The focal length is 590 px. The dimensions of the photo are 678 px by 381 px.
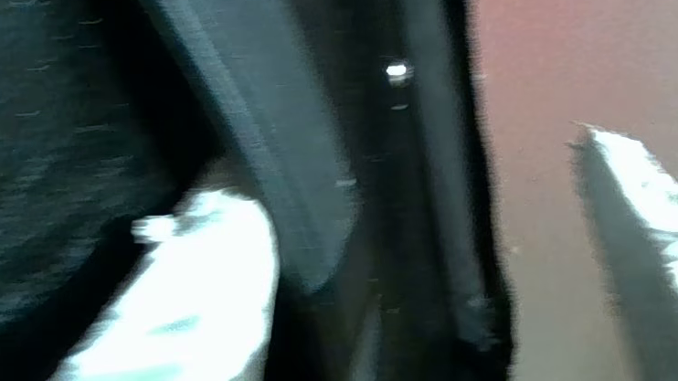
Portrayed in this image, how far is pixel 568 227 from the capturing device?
39.6 centimetres

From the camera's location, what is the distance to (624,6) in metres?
0.316

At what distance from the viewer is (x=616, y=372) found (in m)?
0.423

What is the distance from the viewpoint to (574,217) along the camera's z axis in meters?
0.389

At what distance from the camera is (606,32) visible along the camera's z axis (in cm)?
32.7

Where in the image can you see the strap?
[251, 82]

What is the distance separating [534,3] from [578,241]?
0.164 m

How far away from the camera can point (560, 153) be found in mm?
375

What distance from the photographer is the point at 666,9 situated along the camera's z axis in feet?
0.996

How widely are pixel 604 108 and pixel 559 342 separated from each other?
192 millimetres

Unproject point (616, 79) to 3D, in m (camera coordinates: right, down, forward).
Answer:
(0.164, -0.066, 0.335)

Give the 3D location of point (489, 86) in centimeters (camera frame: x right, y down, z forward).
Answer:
(10.0, -6.9, 38.5)

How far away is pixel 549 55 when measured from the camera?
0.353 m
